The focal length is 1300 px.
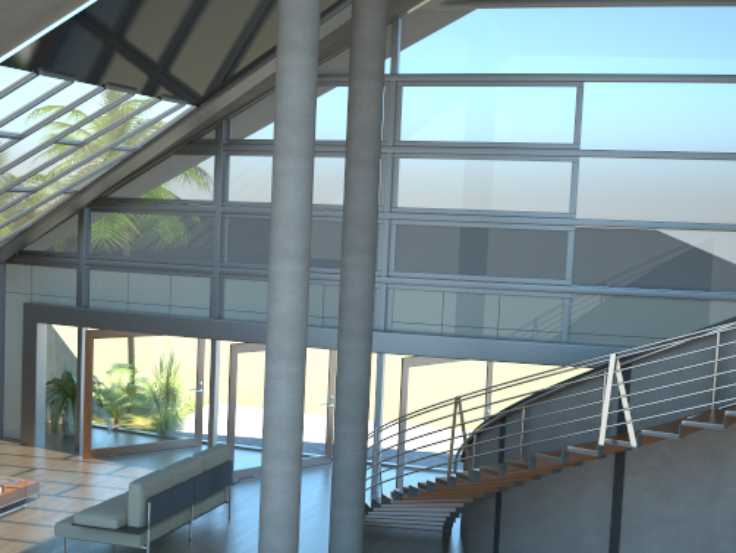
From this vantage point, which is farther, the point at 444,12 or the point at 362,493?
the point at 444,12

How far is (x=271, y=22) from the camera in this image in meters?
15.4

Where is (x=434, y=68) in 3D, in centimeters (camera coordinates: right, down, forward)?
(88, -279, 1782)

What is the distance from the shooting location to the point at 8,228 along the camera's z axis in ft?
61.9

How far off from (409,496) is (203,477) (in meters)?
2.96

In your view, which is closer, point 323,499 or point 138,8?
point 138,8

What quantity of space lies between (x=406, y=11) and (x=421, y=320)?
4.17 meters

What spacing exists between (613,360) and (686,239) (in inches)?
248

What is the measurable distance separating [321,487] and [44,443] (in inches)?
194

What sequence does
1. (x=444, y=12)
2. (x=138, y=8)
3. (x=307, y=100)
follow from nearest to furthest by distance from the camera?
(x=307, y=100)
(x=138, y=8)
(x=444, y=12)

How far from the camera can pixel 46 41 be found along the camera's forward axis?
12516 mm

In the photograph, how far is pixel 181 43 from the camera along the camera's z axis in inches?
571

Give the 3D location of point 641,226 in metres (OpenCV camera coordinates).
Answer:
(3.50, -0.63, 17.33)

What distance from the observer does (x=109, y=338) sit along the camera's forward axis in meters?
19.5

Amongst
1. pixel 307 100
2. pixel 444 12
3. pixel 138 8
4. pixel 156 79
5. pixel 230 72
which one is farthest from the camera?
pixel 444 12

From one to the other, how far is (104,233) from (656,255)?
26.4 ft

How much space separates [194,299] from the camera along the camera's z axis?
19.1 meters

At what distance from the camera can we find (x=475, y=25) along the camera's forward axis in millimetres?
17669

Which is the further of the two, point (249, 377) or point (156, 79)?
point (249, 377)

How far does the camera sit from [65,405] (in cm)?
2127

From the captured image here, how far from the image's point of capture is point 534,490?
13.8 m

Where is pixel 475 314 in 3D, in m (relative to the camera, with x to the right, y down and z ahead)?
(1.44, 0.52, 17.81)

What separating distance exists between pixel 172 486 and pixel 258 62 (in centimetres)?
561
